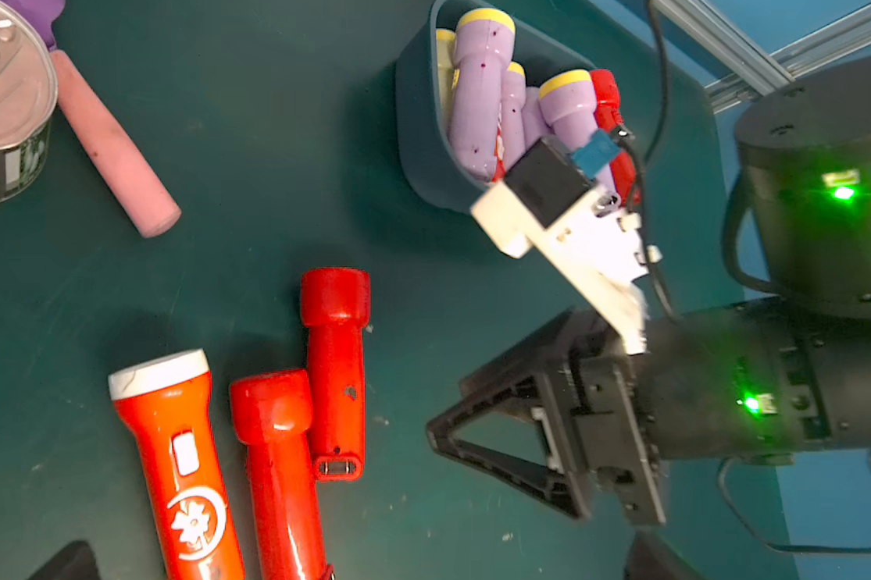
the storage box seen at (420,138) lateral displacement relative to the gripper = 44 mm to the right
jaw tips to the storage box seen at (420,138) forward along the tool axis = 319 mm
